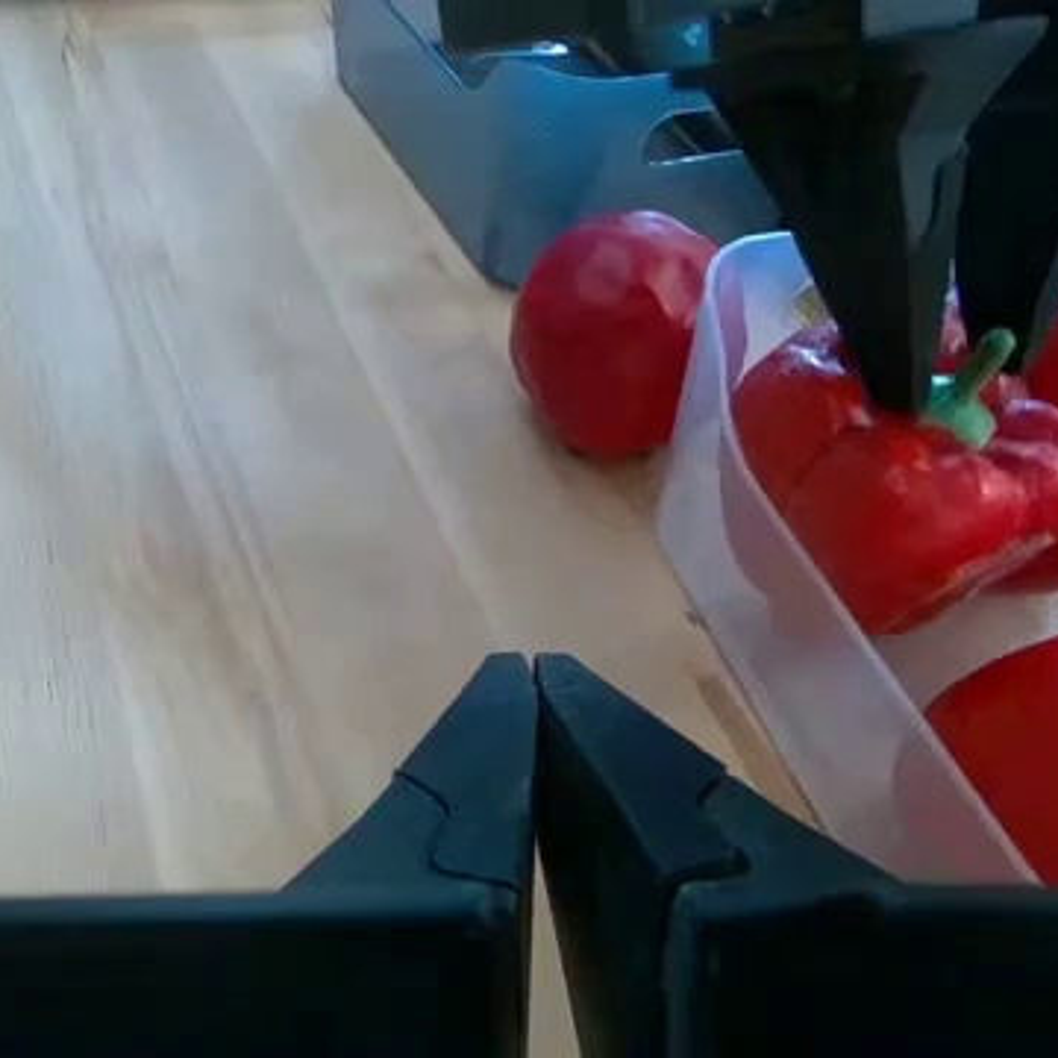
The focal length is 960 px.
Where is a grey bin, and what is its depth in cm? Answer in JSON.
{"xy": [509, 133], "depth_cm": 28.1}
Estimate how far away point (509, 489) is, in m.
0.277
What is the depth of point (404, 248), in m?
0.341
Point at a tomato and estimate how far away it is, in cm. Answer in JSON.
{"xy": [615, 333], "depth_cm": 25.0}
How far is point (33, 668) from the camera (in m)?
0.224
